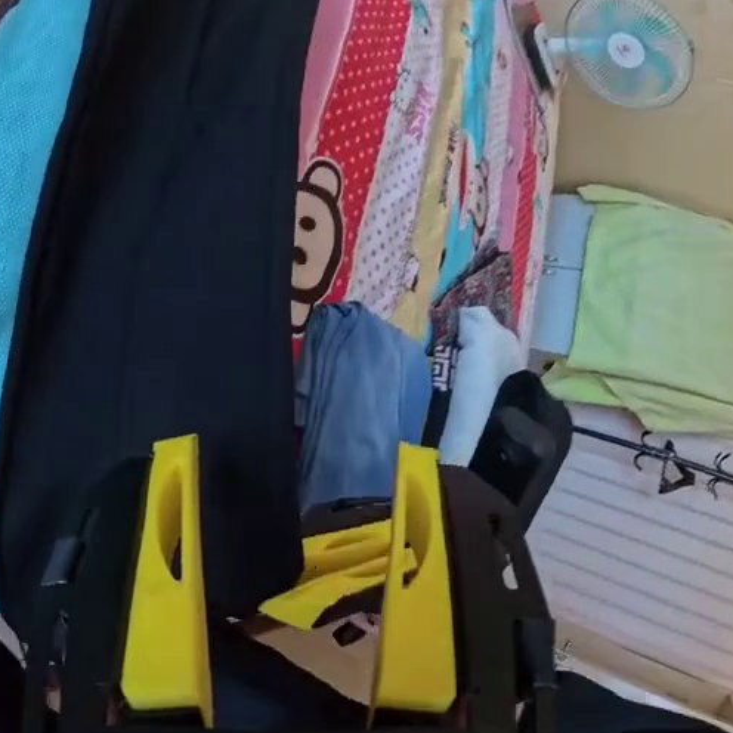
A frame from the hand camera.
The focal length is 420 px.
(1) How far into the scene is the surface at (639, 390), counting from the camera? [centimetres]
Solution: Roughly 159.2 centimetres from the viewpoint.
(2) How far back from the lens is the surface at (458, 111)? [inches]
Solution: About 25.8 inches from the camera.
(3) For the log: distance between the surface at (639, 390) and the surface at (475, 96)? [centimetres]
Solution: Around 140.7 centimetres, point to point.
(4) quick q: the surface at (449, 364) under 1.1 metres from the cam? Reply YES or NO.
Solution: YES
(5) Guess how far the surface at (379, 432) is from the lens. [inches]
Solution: About 20.6 inches from the camera.
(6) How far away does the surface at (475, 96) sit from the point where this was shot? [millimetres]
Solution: Looks like 705 millimetres.
